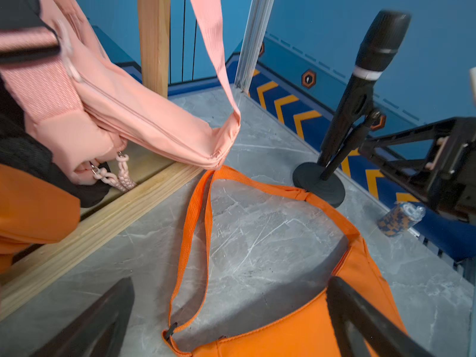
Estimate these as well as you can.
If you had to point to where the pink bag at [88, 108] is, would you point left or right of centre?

left

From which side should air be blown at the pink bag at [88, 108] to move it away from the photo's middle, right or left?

right

